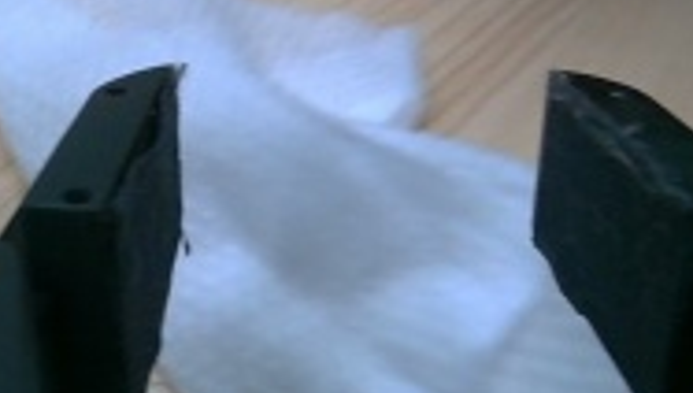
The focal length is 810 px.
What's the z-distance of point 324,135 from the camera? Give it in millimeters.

160 millimeters.

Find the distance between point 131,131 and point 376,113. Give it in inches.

3.3 inches.

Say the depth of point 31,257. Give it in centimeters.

7.2 centimeters.

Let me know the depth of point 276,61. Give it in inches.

6.6 inches.

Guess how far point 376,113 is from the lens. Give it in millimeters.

164 millimeters.

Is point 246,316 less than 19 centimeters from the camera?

Yes.

